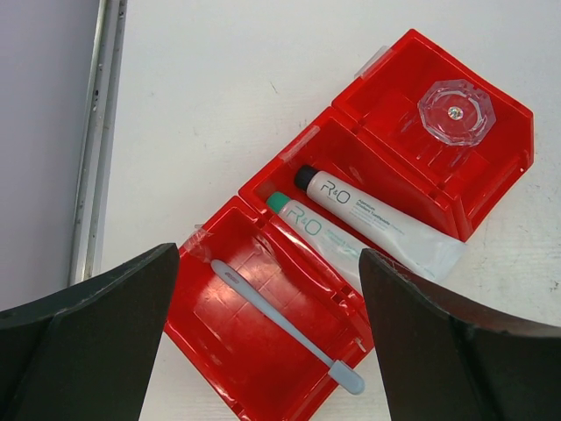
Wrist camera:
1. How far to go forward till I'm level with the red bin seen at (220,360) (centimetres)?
0.9cm
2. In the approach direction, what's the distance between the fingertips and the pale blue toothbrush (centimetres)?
3.8cm
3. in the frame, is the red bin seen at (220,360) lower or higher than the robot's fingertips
lower
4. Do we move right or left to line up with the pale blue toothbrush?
right
